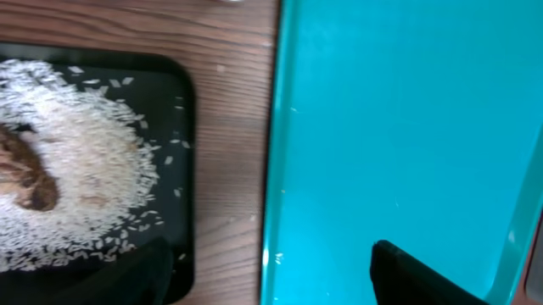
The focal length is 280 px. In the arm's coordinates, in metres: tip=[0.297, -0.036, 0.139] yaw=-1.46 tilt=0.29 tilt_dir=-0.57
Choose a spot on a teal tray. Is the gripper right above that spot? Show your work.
Teal tray: pixel (405, 163)
Spot straight below the gripper: (239, 153)
Offset right in the image ≈ 0.160 m
Offset up in the image ≈ -0.016 m
Image right, in the arm's axes = (cos(yaw), sin(yaw)) = (cos(-1.46), sin(-1.46)) = (0.111, -0.994)
Image up, in the arm's axes = (-sin(yaw), cos(yaw)) = (0.994, 0.111)
Move = offset right × image right + offset up × image up = 0.160 × (0.111, -0.994) + (-0.016) × (0.994, 0.111) = (0.002, -0.161) m
Goal = tip + move = (0.297, -0.036) + (0.002, -0.161) = (0.299, -0.197) m
Length of the move = √(0.002² + (-0.161)²) = 0.161 m
Lined up (within 0.02 m)? 0.161 ≥ 0.02, so no
